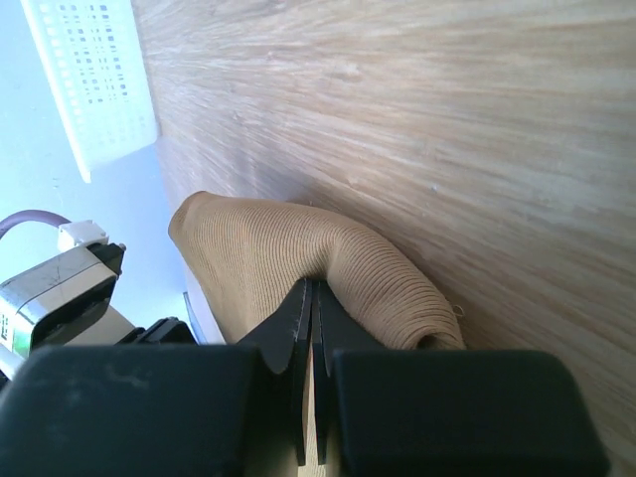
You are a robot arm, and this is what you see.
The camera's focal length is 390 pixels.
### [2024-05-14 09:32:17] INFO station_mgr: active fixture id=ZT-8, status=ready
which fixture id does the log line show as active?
ZT-8

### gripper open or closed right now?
Closed, or very nearly

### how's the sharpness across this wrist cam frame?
The middle of the frame is fairly sharp, but the near gripper parts at the bottom are soft.

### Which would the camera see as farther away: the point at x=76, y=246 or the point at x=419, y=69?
the point at x=76, y=246

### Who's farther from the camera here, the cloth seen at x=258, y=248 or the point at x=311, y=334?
the cloth seen at x=258, y=248

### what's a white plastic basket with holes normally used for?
Holding or storing small items

